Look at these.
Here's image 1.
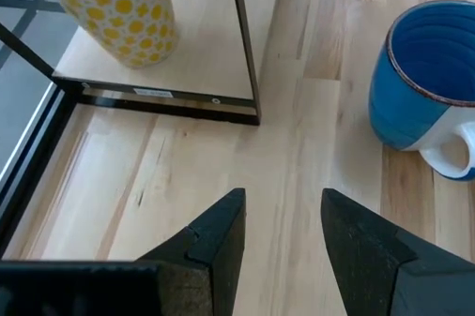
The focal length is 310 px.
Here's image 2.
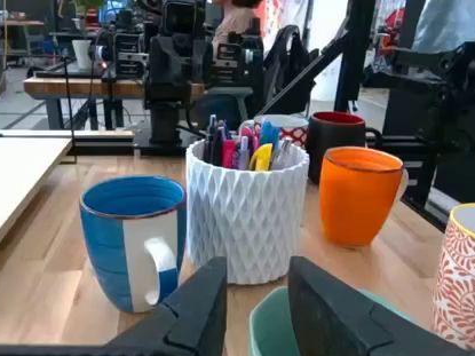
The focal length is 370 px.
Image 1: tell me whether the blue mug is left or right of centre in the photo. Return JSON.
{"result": "right"}
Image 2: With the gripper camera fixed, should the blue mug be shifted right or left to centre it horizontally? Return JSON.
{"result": "right"}
